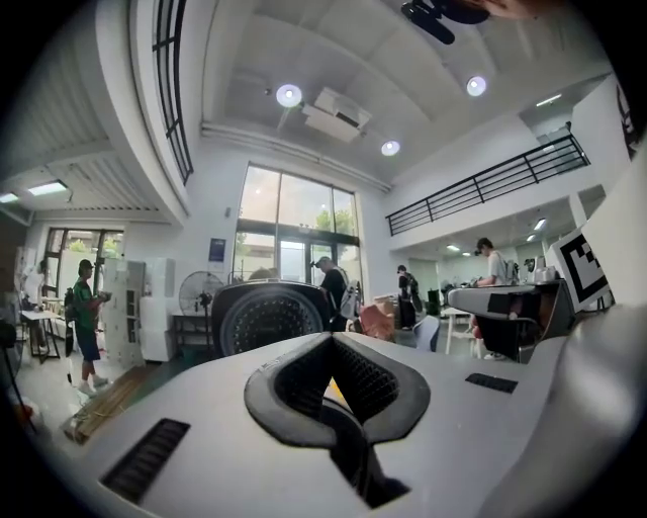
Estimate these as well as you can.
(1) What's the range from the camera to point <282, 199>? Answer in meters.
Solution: 3.808 meters
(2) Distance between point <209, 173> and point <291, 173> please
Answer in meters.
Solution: 2.204 meters
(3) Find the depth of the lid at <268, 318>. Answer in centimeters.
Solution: 31.1 centimeters
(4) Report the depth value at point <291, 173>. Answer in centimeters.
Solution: 408.5 centimeters
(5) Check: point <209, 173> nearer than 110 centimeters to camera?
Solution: no
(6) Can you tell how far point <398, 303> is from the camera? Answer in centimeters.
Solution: 371.1 centimeters
